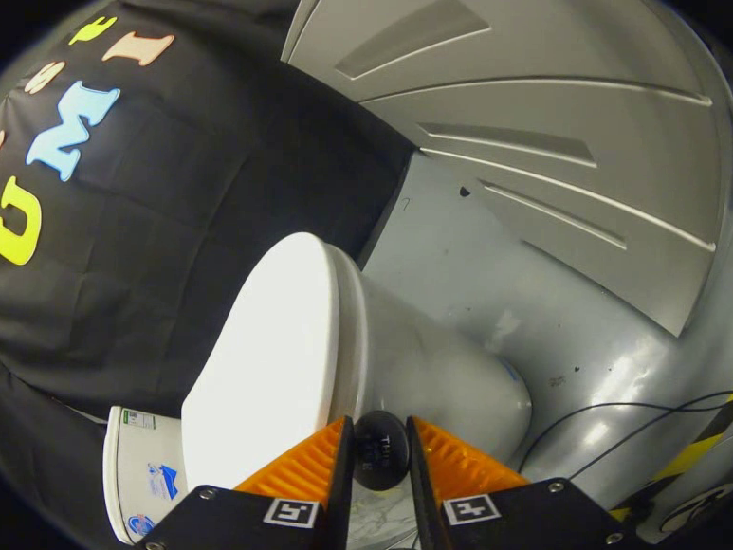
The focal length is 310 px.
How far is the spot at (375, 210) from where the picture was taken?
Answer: 114 cm
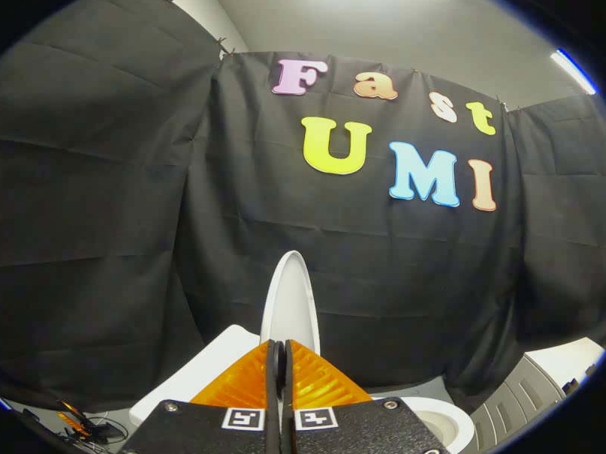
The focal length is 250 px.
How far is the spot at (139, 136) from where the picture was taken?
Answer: 65 cm
